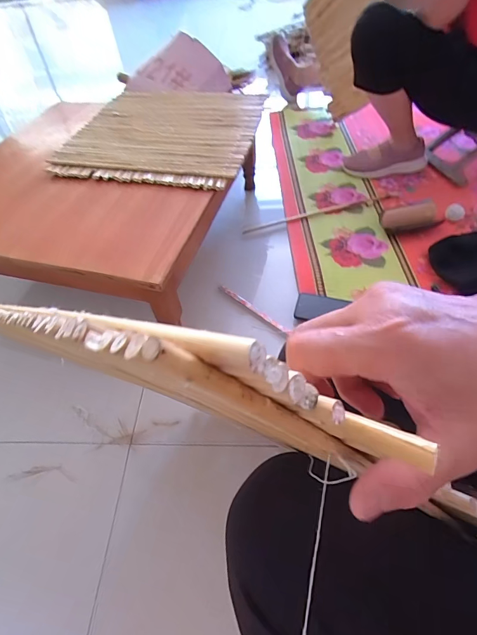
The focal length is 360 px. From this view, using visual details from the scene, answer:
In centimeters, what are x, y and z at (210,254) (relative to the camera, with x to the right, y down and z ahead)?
(-8.8, -20.2, 116.0)

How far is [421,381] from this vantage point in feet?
0.496

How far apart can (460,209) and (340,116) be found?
2.180 feet

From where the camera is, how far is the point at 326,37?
125.3cm

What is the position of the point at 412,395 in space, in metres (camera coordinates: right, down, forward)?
(0.074, 0.033, 0.154)

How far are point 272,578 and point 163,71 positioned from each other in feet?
5.340

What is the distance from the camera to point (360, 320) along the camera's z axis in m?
0.167

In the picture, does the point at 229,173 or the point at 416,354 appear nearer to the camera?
the point at 416,354

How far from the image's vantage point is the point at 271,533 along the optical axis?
245mm

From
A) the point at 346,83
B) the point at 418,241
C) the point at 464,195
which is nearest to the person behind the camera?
the point at 418,241

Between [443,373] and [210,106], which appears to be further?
[210,106]

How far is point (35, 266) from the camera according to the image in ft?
2.313

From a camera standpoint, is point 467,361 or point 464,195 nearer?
point 467,361

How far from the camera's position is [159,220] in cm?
75.4

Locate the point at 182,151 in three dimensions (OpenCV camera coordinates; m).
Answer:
(-0.135, -0.401, 0.873)

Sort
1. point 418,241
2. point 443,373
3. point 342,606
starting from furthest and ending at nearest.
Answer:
1. point 418,241
2. point 342,606
3. point 443,373

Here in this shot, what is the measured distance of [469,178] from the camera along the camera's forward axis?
112.8 cm

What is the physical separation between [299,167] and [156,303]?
807 millimetres

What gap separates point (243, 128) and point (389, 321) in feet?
2.960

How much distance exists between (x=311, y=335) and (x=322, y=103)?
1722mm

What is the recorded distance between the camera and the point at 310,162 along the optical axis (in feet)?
4.128

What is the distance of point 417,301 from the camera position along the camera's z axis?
0.171 meters

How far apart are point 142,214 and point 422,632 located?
75.1cm
